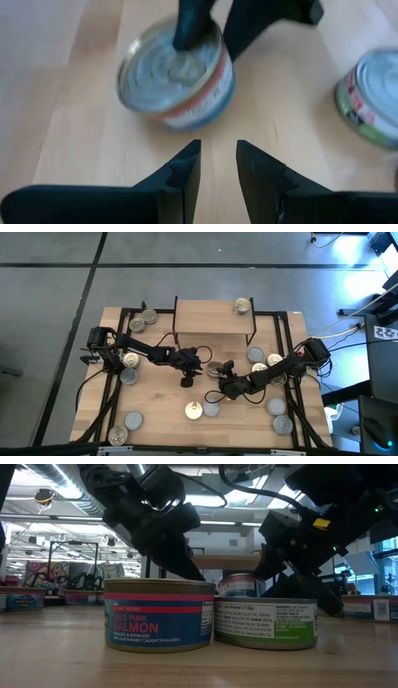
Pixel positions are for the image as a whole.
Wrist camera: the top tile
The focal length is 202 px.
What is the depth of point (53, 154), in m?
0.162
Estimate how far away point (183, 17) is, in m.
0.134
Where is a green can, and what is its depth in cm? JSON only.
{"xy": [373, 96], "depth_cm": 15.7}
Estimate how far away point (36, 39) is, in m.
0.221
